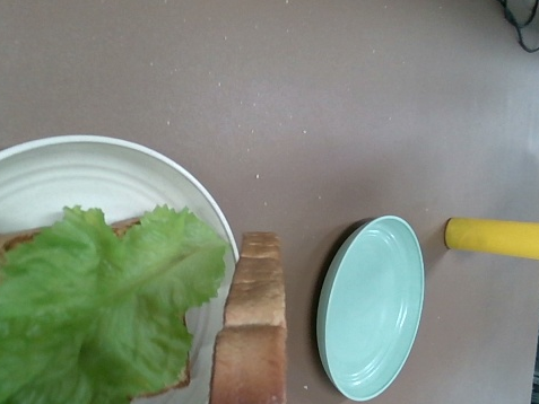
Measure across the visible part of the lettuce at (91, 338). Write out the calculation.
True size: about 10.1 cm
Edges: (20, 245), (136, 398)
Size in pixels = sqrt((136 - 20)^2 + (398 - 245)^2) = 192 px
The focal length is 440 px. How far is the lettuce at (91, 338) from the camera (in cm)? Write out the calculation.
Distance from the camera = focal length * true size / size in pixels = 440 * 10.1 / 192 = 23.1 cm
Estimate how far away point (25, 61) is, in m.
0.22
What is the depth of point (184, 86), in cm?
29.4
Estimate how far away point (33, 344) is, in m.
0.21
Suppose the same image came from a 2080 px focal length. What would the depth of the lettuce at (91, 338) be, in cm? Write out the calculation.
Distance from the camera = focal length * true size / size in pixels = 2080 * 10.1 / 192 = 109.4 cm
